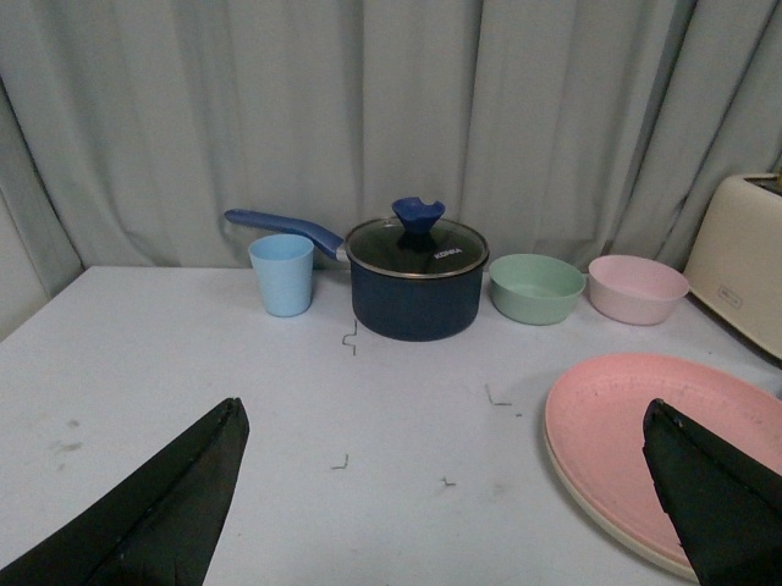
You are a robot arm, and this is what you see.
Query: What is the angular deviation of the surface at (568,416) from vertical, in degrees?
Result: approximately 61°
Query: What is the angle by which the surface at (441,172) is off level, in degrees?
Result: approximately 83°
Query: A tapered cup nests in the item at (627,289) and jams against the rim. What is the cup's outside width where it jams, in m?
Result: approximately 0.114 m
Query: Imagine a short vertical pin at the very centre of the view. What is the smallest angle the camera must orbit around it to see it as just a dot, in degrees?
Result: approximately 60°
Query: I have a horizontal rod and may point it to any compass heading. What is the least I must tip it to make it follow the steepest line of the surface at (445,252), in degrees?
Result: approximately 9°
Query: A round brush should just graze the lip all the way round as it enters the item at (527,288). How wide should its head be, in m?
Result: approximately 0.111 m
